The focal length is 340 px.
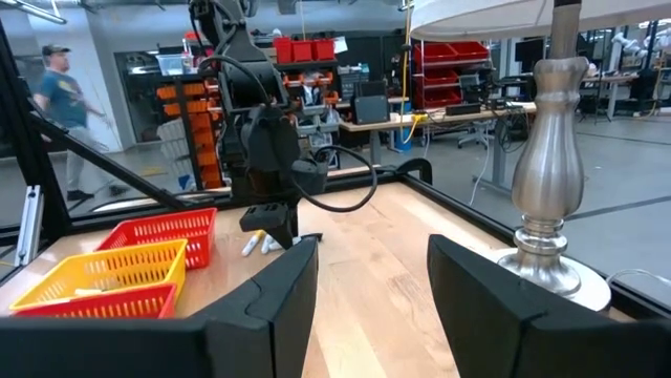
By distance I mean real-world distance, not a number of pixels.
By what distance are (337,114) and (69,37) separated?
452.0cm

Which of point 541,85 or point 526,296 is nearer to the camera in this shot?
point 526,296

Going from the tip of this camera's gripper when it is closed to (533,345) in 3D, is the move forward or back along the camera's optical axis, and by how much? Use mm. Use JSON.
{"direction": "back", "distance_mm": 52}

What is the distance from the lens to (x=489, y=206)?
268.1cm

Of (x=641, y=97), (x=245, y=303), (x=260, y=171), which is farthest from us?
(x=641, y=97)

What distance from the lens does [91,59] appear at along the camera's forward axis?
466.1 centimetres

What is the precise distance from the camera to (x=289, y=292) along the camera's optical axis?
0.069m

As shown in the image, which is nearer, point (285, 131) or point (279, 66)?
point (285, 131)

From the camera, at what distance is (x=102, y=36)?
467.3 cm

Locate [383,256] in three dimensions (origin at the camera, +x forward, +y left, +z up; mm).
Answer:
(470, -61, -91)

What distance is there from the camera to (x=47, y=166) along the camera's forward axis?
61.1 cm

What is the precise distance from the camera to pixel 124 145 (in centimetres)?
502.5

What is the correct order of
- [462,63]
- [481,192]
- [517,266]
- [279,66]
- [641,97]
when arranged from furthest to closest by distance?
[641,97]
[462,63]
[481,192]
[279,66]
[517,266]

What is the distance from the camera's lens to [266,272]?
7.8 centimetres

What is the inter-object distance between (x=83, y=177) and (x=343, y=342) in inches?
160.84

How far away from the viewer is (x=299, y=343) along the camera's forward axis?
0.259ft

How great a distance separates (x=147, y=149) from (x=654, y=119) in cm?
763.5

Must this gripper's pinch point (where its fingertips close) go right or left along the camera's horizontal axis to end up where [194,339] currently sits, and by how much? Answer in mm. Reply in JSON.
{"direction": "left", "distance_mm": 26}

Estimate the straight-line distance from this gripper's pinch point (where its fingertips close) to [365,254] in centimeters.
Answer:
37.9

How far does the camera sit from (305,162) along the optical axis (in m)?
0.485

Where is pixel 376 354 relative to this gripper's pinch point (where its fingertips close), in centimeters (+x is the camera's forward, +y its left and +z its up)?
(19.8, -2.4, -13.0)

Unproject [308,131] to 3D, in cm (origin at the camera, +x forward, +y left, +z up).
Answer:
(226.9, 20.3, 39.6)

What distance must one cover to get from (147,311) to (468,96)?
4.323 metres

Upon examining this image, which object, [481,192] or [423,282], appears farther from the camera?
[481,192]

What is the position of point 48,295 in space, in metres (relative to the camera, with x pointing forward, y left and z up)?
(0.362, 0.314, -0.113)

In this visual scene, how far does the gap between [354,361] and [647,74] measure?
21.140ft

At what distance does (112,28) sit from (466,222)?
5.823 m
